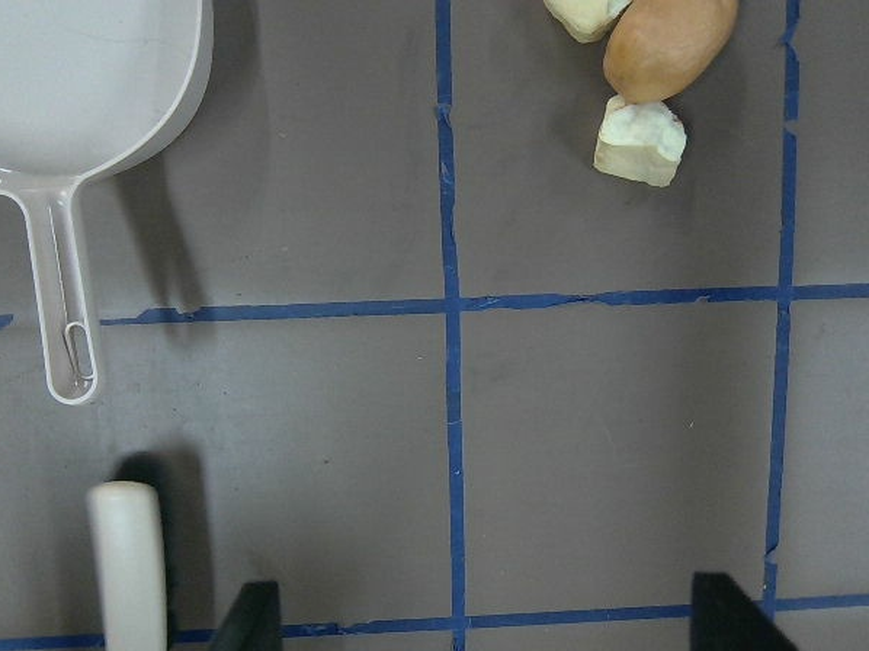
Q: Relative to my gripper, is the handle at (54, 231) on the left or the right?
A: left
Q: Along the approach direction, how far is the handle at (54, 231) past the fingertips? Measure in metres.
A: 0.246
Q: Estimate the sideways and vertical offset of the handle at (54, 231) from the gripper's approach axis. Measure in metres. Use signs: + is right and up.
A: [-0.232, 0.100]
